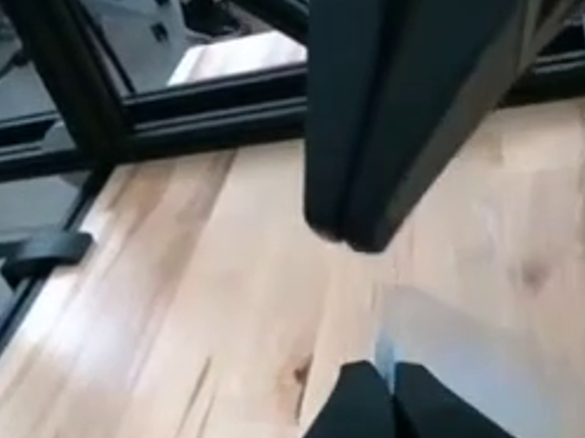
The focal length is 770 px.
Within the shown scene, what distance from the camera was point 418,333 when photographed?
1.128 feet

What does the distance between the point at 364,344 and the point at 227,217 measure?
0.147m

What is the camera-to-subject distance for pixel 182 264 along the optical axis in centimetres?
43.7

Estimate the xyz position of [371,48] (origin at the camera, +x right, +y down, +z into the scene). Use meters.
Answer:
(0.010, -0.020, 0.093)

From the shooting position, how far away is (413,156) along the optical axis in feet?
0.300

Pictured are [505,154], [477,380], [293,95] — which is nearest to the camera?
[477,380]

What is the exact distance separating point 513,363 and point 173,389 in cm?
15.7

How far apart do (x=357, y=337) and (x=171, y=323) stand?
0.105 metres

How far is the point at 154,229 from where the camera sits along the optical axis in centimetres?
47.6

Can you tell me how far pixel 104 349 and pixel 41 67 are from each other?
8.58 inches

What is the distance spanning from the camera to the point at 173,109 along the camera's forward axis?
56.2cm

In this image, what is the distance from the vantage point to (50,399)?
0.379m

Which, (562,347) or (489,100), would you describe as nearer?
(489,100)

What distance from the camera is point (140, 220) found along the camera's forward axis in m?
0.491

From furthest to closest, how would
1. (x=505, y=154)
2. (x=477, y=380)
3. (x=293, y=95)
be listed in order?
(x=293, y=95) > (x=505, y=154) > (x=477, y=380)

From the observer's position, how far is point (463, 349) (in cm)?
32.8

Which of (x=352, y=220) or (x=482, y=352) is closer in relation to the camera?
(x=352, y=220)

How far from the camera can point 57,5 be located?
19.48 inches

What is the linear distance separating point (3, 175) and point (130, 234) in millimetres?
160

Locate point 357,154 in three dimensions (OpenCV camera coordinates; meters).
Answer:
(0.008, -0.008, 0.093)

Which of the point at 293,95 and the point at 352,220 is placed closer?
the point at 352,220

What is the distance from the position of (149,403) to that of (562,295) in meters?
0.196

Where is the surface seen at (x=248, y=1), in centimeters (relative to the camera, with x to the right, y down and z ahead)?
(-2.6, -13.3, 48.1)
